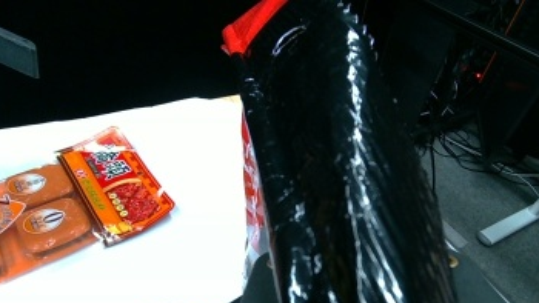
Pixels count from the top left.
<question>what depth is the smaller red packet at pixel x=128, y=200 at
Reply in plain English.</question>
<answer>The smaller red packet at pixel x=128, y=200 lies at roughly 417 mm from the camera.</answer>
<question>Hey, how wide's the smaller red packet at pixel x=128, y=200? Reply in plain English.</question>
<answer>Edge to edge, the smaller red packet at pixel x=128, y=200 spans 83 mm.</answer>
